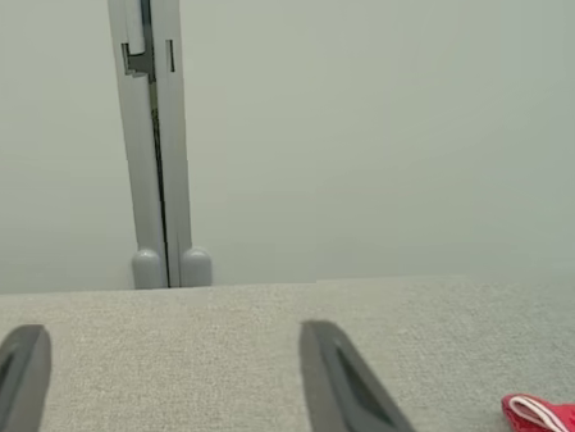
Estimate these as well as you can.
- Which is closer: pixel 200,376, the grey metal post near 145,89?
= pixel 200,376
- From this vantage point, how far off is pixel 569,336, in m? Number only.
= 0.442
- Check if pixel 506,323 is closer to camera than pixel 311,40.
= yes
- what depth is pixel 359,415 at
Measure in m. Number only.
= 0.086
